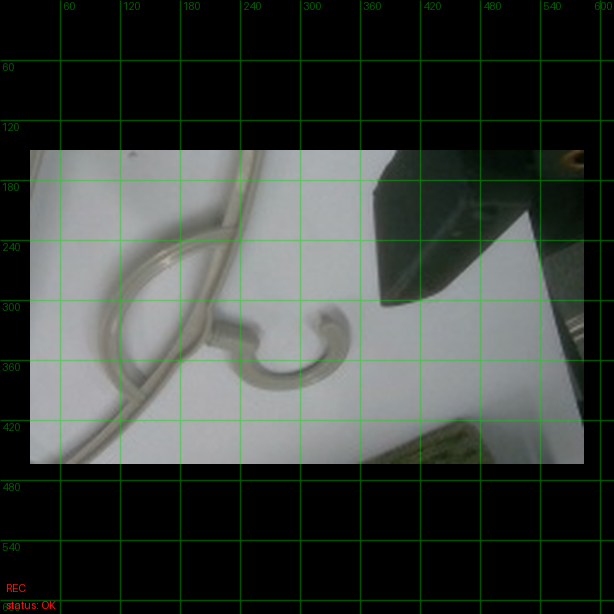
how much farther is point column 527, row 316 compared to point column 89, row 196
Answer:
11 centimetres
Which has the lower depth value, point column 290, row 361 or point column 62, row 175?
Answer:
Point column 62, row 175
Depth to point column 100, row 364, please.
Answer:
27 centimetres
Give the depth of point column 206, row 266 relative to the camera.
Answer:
25 centimetres
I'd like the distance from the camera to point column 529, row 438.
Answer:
40 centimetres
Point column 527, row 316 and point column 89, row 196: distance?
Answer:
25 centimetres
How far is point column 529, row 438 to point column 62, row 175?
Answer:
36 centimetres
